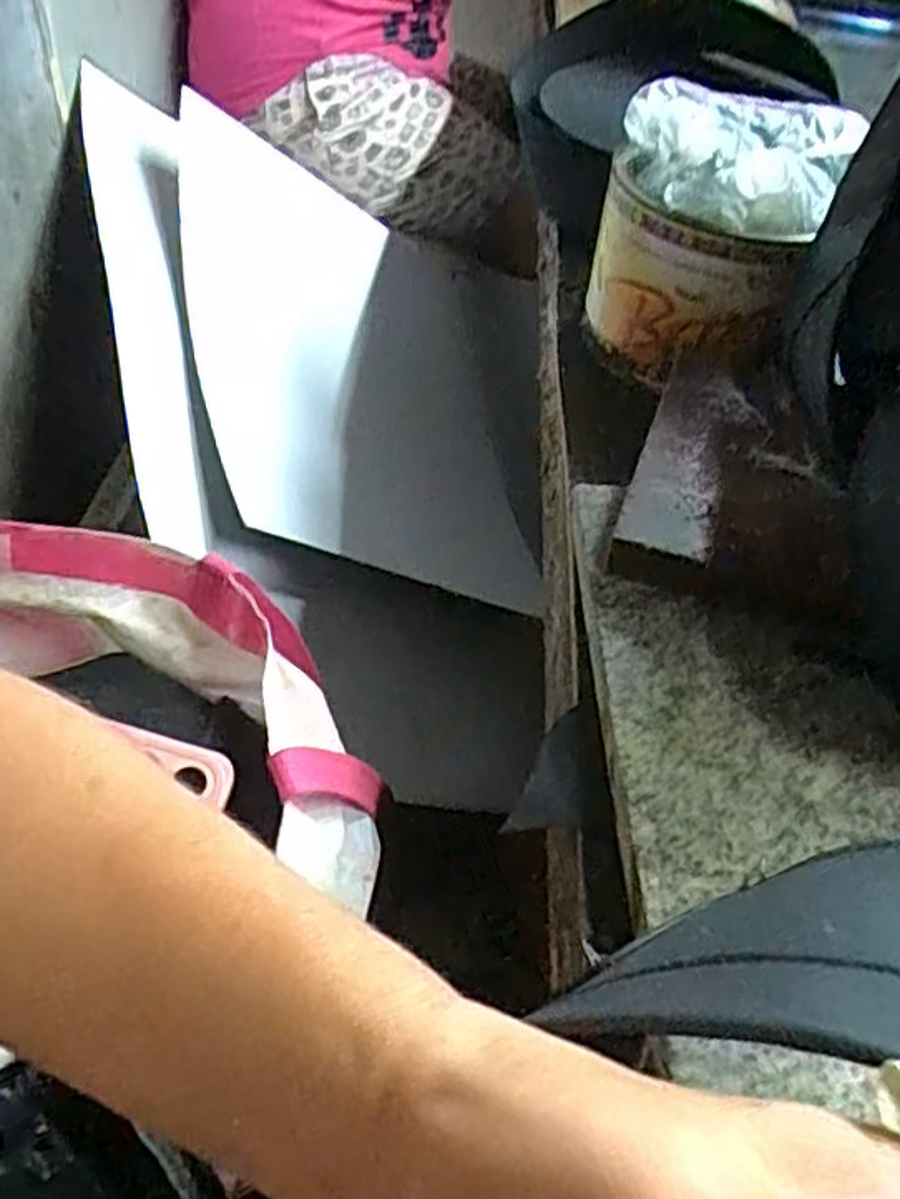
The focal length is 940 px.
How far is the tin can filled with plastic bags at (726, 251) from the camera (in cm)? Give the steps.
Edges: (785, 99), (645, 383)
Real size ~ 18.3 cm
Size in the image = sqrt((785 - 645)**2 + (383 - 99)**2) = 317 px
Distance from the camera = focal length * real size / size in the image = 940 * 18.3 / 317 = 54.3 cm
